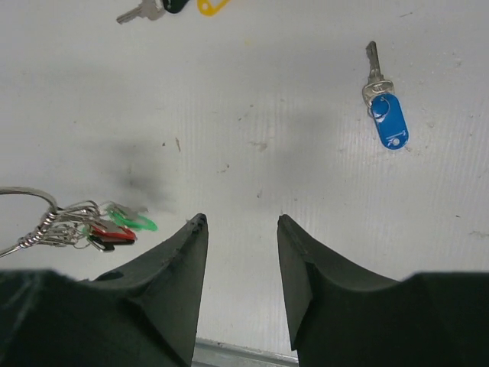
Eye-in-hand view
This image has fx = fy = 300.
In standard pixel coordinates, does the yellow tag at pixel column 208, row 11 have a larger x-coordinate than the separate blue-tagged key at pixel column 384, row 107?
no
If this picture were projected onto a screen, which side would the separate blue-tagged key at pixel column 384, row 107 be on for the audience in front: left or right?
right
